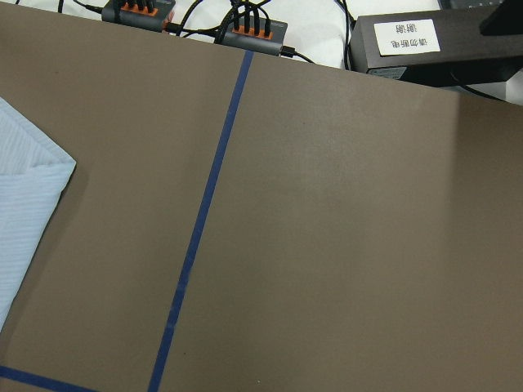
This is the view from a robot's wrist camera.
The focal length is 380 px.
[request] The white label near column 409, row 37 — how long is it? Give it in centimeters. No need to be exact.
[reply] 8 cm
